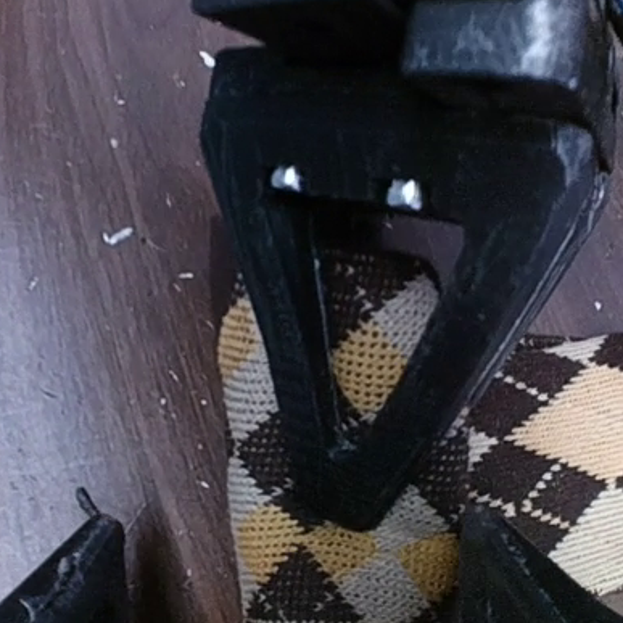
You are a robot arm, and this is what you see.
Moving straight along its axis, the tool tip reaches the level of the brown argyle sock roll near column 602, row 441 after 0.031 meters.
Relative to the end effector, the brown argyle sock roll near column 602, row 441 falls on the right.
